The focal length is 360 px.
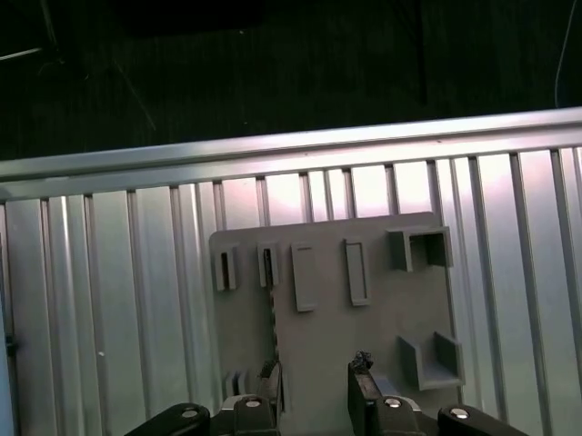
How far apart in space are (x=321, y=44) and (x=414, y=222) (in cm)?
101.6

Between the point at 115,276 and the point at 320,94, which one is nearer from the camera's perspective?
the point at 115,276

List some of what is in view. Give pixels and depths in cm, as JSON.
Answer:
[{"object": "grey fixture plate", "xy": [365, 336], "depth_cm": 31.9}]

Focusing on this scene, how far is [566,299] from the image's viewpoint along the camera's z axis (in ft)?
1.085

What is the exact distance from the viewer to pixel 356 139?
33.3 centimetres

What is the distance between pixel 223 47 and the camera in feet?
3.780

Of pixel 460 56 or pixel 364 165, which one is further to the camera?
pixel 460 56

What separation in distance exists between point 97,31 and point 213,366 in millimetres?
1245

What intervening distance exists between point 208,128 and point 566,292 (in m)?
1.023

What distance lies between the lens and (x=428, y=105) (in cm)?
116.4

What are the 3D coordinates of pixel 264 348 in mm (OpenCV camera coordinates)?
(-22, 111, 317)

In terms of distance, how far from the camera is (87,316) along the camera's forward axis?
0.321m

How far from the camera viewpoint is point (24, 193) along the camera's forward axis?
12.76 inches

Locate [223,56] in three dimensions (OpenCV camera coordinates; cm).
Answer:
(-21.3, -53.4, 115.0)

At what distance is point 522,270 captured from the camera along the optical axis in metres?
0.331

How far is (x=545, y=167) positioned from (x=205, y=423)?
369 millimetres

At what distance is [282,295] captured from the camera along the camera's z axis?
0.319m

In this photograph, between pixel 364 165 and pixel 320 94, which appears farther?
pixel 320 94
